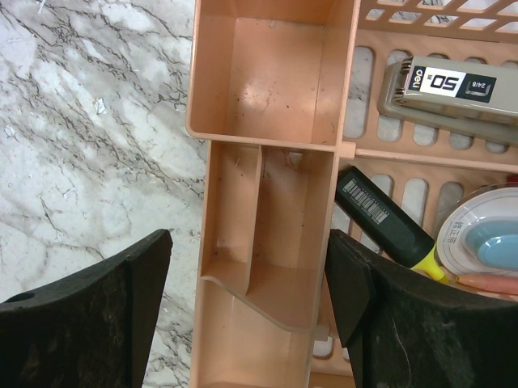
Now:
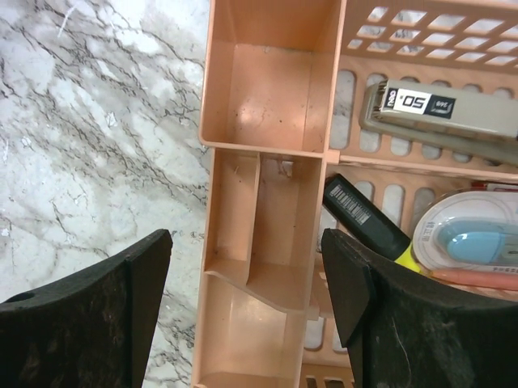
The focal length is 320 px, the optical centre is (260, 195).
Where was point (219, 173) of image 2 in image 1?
[218, 166]
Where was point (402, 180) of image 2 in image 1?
[426, 173]
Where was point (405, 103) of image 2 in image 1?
[433, 85]
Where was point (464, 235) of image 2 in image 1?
[499, 238]
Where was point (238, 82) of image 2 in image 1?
[239, 62]
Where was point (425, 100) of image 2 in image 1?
[458, 80]
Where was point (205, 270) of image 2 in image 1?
[202, 275]
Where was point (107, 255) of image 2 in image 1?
[100, 254]
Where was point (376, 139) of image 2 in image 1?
[397, 126]
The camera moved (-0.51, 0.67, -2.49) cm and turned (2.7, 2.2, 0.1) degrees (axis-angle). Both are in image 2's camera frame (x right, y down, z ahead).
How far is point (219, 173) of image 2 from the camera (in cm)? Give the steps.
In image 1: (218, 166)
Lens distortion: small
With the camera's turn undone = (218, 166) rotated by (-2.7, -2.2, -0.1) degrees = (206, 181)
Shift in x = 206 - 219 = -13 px
Pixels from centre = 206 - 260 = -54 px
Depth = (focal length * move right - pixels from centre * move ahead) / shift = (320 * (-0.51) - (-54) * (-2.49)) / (-13) = (-163.2 - 134.46) / (-13) = -297.66 / (-13) = 22.9 cm
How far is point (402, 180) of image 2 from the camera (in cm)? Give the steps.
In image 1: (426, 173)
Lens distortion: small
With the camera's turn undone = (426, 173) rotated by (-2.7, -2.2, -0.1) degrees = (410, 188)
Shift in x = 410 - 402 = 8 px, too small to triangulate
Depth ~ 24.0 cm
